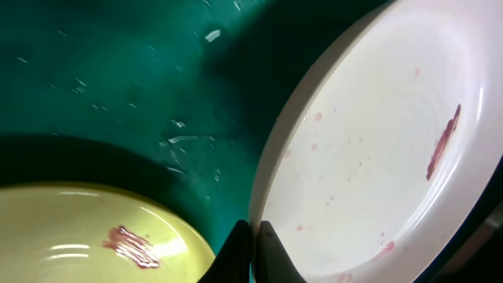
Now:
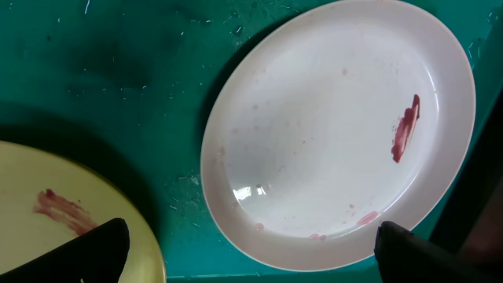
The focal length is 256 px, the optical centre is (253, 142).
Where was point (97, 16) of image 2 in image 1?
[214, 75]
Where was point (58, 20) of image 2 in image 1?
[177, 74]
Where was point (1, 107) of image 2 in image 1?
[95, 147]
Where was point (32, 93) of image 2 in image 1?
[129, 137]
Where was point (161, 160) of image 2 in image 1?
[227, 201]
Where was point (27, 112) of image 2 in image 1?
[119, 154]
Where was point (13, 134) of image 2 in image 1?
[98, 173]
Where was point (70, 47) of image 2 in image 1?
[179, 99]
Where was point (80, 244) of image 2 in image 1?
on the gripper
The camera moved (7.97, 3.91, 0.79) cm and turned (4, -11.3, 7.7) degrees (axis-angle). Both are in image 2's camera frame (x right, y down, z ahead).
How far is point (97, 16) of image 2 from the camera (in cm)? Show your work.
In image 1: (214, 75)
Lens distortion: small
Corrected for the turn = (214, 75) rotated by (-4, 11.3, -7.7) degrees = (258, 97)
Parallax in x = 258 - 97 = 161 px
Pixels from centre = 258 - 253 = 5 px
Depth = (focal length * move right - pixels from centre * move ahead) / parallax = (256 * 7.97 - 5 * 0.79) / 161 = (2040.32 - 3.95) / 161 = 2036.37 / 161 = 12.6 cm
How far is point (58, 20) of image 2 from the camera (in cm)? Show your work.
In image 1: (177, 74)
Lens distortion: small
Corrected for the turn = (177, 74) rotated by (-4, 11.3, -7.7) degrees = (223, 102)
Parallax in x = 223 - 58 = 165 px
Pixels from centre = 223 - 253 = -30 px
Depth = (focal length * move right - pixels from centre * move ahead) / parallax = (256 * 7.97 - (-30) * 0.79) / 165 = (2040.32 - (-23.7)) / 165 = 2064.02 / 165 = 12.5 cm
